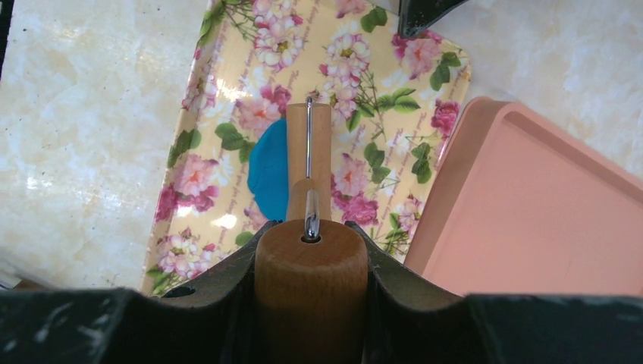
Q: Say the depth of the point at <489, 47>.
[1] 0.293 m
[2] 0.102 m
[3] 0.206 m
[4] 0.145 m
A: [1] 0.293 m
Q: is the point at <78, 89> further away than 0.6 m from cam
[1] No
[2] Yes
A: [1] No
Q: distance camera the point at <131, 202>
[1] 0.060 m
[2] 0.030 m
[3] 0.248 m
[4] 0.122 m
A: [3] 0.248 m
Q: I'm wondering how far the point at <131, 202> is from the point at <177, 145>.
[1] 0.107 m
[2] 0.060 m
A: [2] 0.060 m
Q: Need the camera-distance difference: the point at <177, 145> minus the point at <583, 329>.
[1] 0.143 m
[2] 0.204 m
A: [2] 0.204 m
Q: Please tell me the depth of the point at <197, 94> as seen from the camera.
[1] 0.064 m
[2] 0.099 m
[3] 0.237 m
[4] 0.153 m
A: [3] 0.237 m
